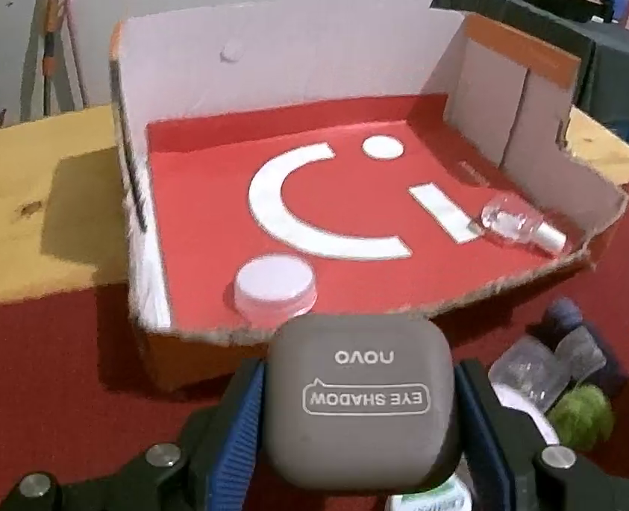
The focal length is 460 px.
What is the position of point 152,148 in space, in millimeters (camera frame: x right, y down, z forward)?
(-121, -78, 317)

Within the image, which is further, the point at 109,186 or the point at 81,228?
the point at 109,186

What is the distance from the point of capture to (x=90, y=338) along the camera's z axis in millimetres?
206

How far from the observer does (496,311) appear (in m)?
0.235

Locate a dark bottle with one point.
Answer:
[577, 333]

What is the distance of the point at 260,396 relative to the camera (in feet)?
0.362

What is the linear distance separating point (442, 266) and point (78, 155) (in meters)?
0.298

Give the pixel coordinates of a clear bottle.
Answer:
(517, 225)

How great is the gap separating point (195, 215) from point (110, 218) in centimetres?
6.1

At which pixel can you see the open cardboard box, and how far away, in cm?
(181,356), 17.0 cm

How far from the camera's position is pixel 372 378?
0.107 m

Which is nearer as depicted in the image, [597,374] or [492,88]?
[597,374]

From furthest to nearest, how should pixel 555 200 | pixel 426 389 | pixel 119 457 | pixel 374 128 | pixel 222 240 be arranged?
pixel 374 128, pixel 555 200, pixel 222 240, pixel 119 457, pixel 426 389

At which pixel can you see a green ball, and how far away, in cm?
(582, 412), 15.8 cm

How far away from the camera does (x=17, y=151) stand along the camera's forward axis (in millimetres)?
346

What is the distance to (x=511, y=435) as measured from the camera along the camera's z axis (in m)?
0.081

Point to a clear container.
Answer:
(532, 374)

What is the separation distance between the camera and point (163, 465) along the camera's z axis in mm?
75

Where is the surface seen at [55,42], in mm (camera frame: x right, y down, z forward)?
(-689, -546, 962)

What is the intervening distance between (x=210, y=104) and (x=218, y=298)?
16.3cm

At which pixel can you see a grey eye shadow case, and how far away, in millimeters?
(358, 412), 101 millimeters

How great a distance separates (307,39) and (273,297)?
0.687 ft

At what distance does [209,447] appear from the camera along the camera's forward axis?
3.22 inches
